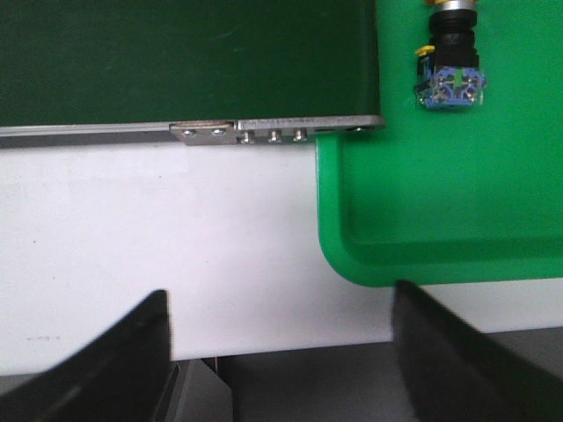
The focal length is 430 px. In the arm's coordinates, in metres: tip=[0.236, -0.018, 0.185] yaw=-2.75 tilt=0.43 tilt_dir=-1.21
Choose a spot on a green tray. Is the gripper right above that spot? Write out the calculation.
Green tray: pixel (438, 197)
Spot straight below the gripper: (281, 267)
Gap right in the picture ≈ 0.109 m
Gap up in the picture ≈ 0.044 m
Picture right, in the arm's axes = (cos(yaw), sin(yaw)) = (cos(-2.75), sin(-2.75)) = (-0.924, -0.382)
Picture up, in the arm's axes = (-sin(yaw), cos(yaw)) = (0.382, -0.924)
Move = gap right × picture right + gap up × picture up = 0.109 × (-0.924, -0.382) + 0.044 × (0.382, -0.924) = (-0.084, -0.082) m
New position = tip + move = (0.236, -0.018) + (-0.084, -0.082) = (0.152, -0.100) m
Length of the move = √((-0.084)² + (-0.082)²) = 0.117 m
Lined up (within 0.02 m)? 0.117 ≥ 0.02, so no
